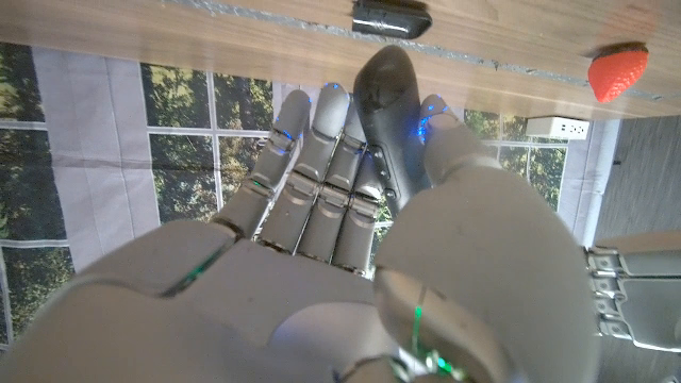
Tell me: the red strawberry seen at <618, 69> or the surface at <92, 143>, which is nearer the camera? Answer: the red strawberry seen at <618, 69>
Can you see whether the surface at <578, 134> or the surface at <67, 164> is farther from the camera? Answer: the surface at <578, 134>
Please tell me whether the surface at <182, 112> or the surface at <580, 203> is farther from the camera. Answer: the surface at <580, 203>
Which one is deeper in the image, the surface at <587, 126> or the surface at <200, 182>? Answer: the surface at <587, 126>
